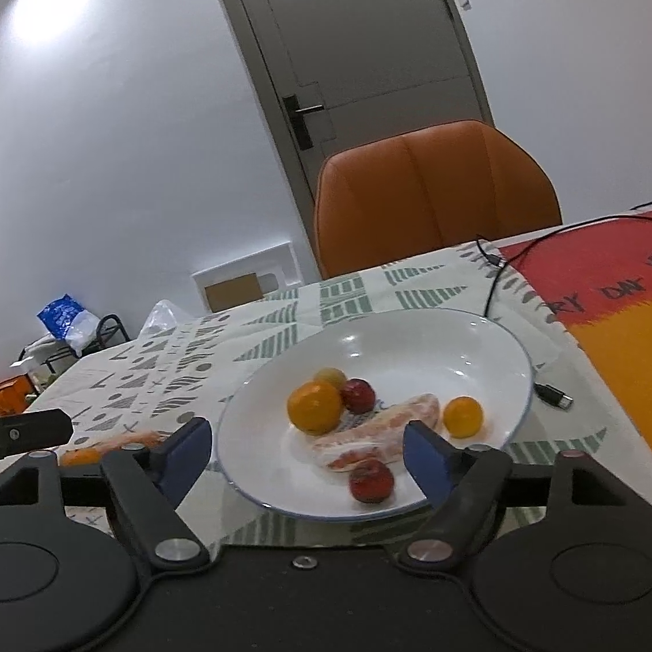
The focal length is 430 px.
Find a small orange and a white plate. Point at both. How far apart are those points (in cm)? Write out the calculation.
Small orange: at (313, 406), depth ≈ 27.9 cm
White plate: at (447, 355), depth ≈ 29.7 cm
Difference in the image plane ≈ 10.2 cm
Depth difference = 29.7 - 27.9 = 1.8 cm
Distance = √(difference in the image plane² + depth difference²) = √(10.2² + 1.8²) = 10.4 cm
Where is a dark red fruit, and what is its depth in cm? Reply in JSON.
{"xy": [371, 482], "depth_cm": 21.0}
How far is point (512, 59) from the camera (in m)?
1.090
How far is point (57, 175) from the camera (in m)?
1.678
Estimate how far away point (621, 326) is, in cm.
27.9
